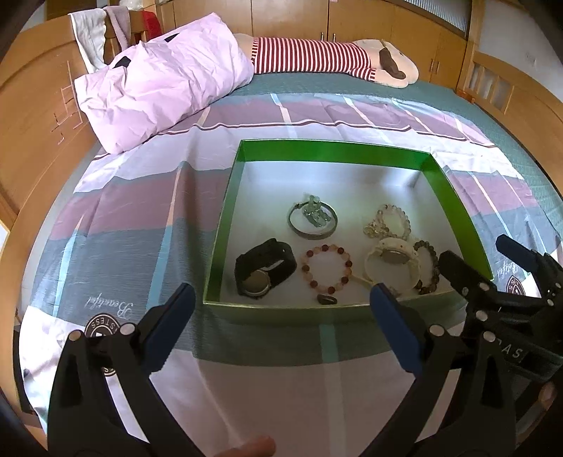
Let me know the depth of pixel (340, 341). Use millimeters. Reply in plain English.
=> Pixel (340, 341) sits 182 millimeters from the camera.
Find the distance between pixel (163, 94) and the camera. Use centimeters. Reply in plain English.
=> In this image, the depth of pixel (163, 94) is roughly 39.2 centimeters.
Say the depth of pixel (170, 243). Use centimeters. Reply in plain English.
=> In this image, the depth of pixel (170, 243) is roughly 25.0 centimeters.
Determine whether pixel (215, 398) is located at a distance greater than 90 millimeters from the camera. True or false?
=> true
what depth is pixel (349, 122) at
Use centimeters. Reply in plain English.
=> The distance from the camera to pixel (349, 122) is 44.0 centimeters.
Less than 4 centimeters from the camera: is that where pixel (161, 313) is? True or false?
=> false
